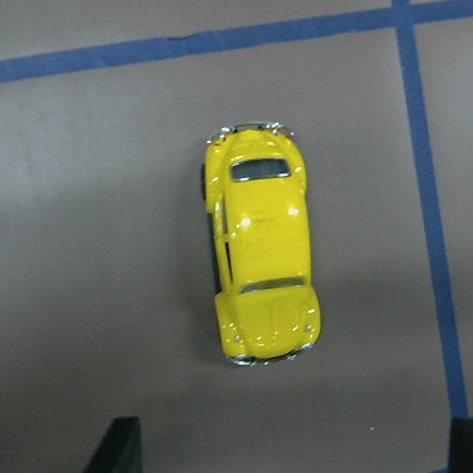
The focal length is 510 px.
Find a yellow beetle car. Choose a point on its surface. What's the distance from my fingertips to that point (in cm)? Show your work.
Where the fingertips would meet: pixel (290, 431), depth ≈ 16.0 cm
Yellow beetle car: pixel (253, 172), depth ≈ 22.0 cm
Forward = object depth - fingertip depth = 22.0 - 16.0 = 6.0 cm
Right of the fingertips ≈ -1.1 cm
Down from the fingertips ≈ -9.1 cm
Distance = √(forward² + right² + down²) = √(6.0² + (-1.1)² + (-9.1)²) = 11.0 cm
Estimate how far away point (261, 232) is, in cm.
21.8
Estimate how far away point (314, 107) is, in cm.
25.0
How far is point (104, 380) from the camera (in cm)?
24.1
